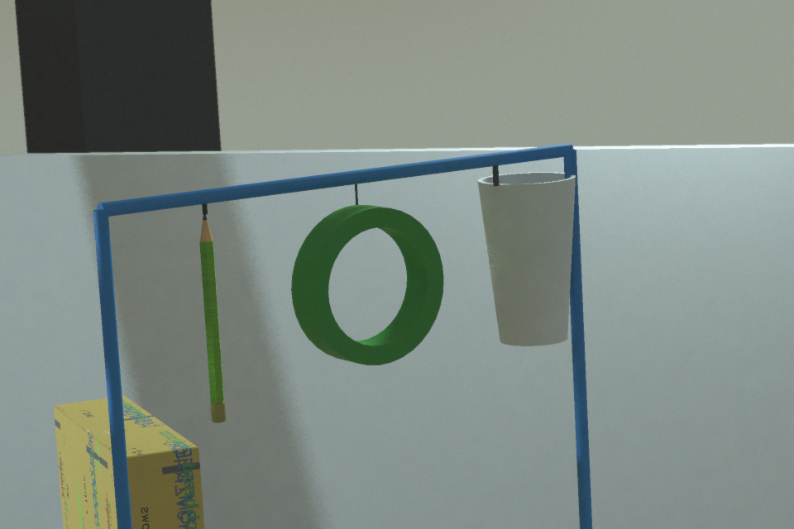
closer one (point (139,481), point (21,486)) - point (139,481)
spatial distance the pencil at (212,324) to point (21,486) - 0.9 meters
the pencil at (212,324) range from camera - 1.4 meters
the cup at (529,254) depth - 1.5 meters
larger camera distance point (310,421) or point (153,437) - point (310,421)
depth of point (696,245) - 1.9 meters
foreground pick, point (255,350) vs point (150,483) - point (150,483)
